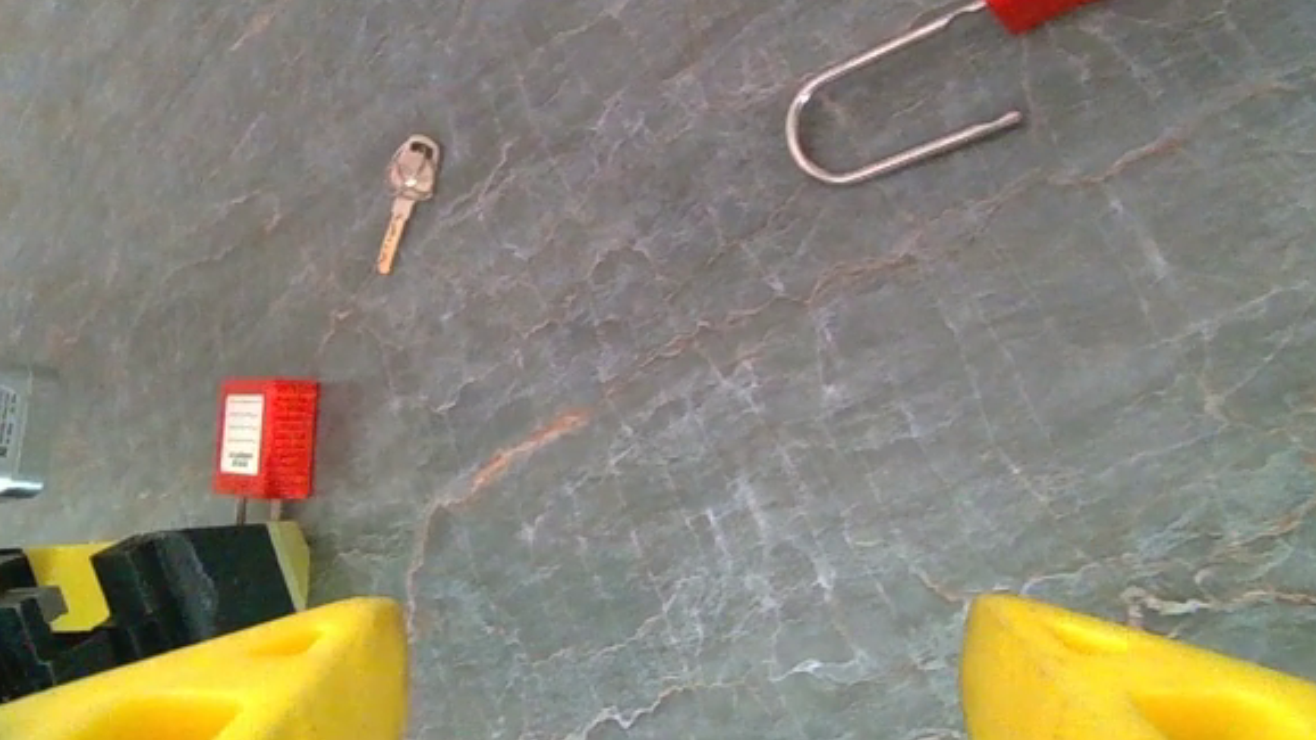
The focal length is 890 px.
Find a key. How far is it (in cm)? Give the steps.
Position in the image: (415, 162)
Endpoints: (395, 258), (420, 135)
Size in pixels = √((420 − 395)² + (258 − 135)²) = 126 px
True size ≈ 4.6 cm
Distance = focal length × true size ÷ size in pixels = 890 × 4.6 ÷ 126 = 32.5 cm
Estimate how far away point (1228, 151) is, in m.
0.178
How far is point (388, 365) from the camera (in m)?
0.325
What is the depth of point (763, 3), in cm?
24.8
